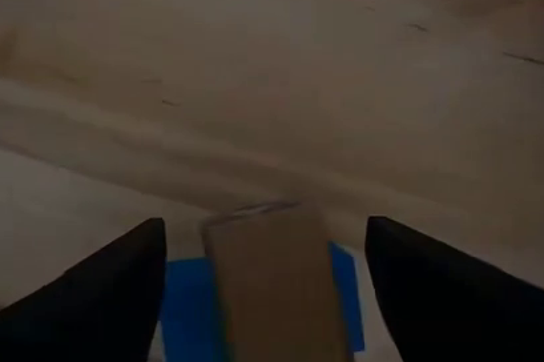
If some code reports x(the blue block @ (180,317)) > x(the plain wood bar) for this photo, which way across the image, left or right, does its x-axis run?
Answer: left
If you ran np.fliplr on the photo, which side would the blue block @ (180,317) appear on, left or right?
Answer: right
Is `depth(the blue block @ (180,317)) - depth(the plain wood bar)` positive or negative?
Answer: positive
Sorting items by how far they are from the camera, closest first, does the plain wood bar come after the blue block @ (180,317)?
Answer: no
